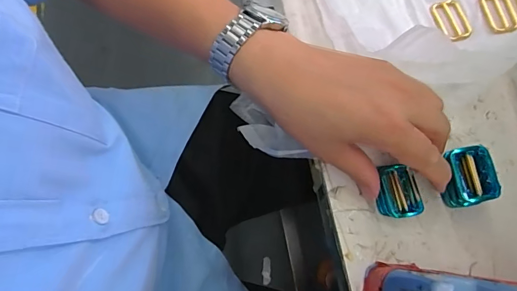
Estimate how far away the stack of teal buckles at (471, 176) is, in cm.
31.3
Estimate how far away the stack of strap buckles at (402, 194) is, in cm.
32.2
